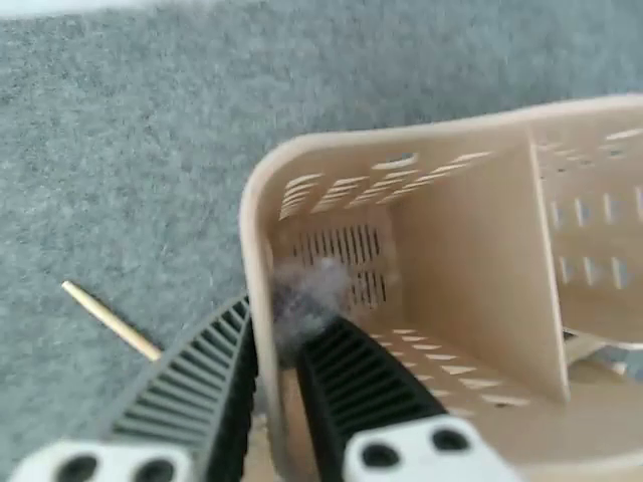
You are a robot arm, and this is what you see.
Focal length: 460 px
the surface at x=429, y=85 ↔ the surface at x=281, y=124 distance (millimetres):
90
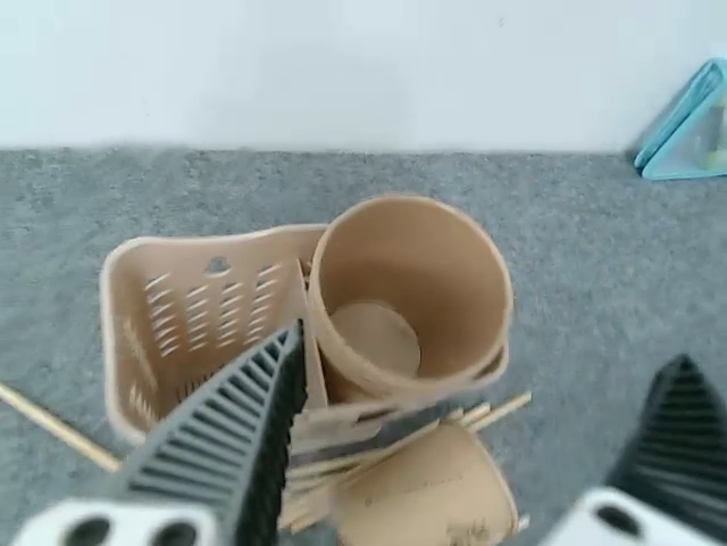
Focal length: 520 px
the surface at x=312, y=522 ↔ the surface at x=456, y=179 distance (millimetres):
270
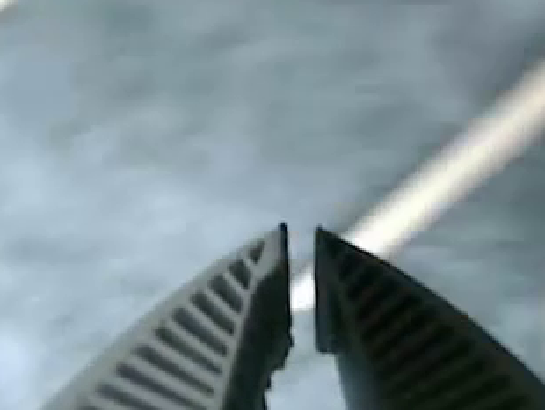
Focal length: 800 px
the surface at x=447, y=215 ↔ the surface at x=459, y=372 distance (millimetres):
41
